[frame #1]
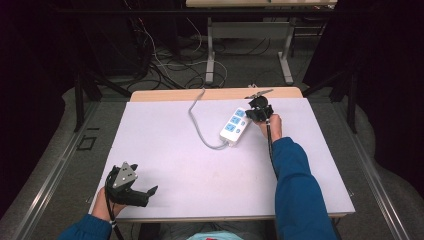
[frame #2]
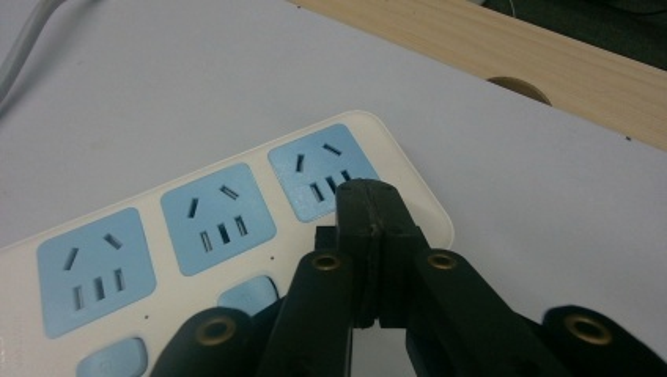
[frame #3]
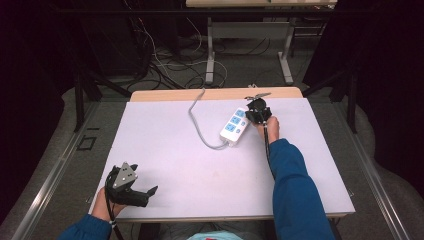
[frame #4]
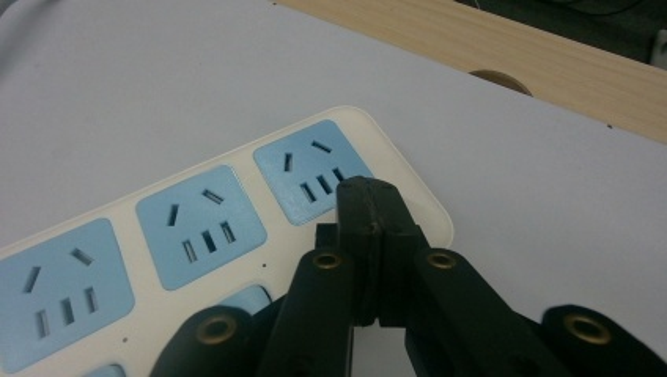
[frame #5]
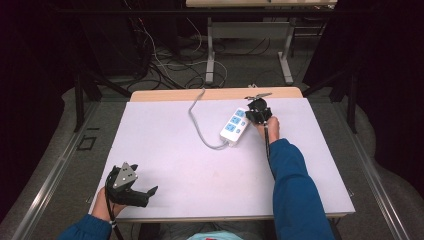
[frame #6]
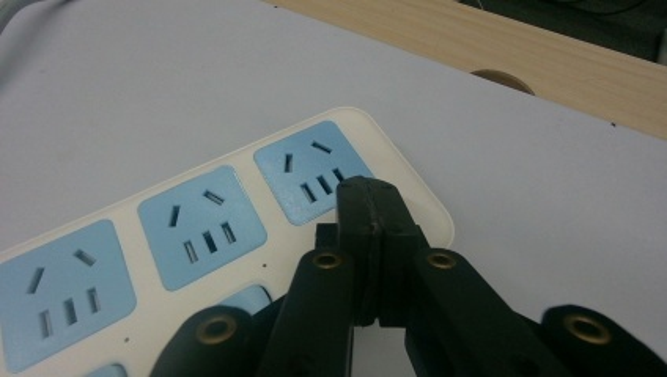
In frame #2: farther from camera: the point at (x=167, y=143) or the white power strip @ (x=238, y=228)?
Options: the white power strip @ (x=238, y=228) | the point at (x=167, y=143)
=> the point at (x=167, y=143)
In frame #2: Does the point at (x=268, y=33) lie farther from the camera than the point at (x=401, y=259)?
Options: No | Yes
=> Yes
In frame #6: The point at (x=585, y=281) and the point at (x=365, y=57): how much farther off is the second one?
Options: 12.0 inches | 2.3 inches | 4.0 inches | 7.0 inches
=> 2.3 inches
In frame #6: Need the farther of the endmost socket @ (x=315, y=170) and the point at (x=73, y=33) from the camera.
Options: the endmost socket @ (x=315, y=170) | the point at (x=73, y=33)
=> the point at (x=73, y=33)
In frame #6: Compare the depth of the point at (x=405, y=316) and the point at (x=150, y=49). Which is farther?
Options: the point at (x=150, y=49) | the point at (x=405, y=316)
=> the point at (x=150, y=49)
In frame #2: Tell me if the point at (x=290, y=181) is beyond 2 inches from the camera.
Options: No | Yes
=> Yes
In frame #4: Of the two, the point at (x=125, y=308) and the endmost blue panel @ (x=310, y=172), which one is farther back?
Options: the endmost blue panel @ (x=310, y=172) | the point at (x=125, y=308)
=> the endmost blue panel @ (x=310, y=172)
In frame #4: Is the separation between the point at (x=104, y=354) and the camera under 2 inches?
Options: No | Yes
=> No
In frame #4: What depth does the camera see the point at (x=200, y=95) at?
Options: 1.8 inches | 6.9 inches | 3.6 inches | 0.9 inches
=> 6.9 inches
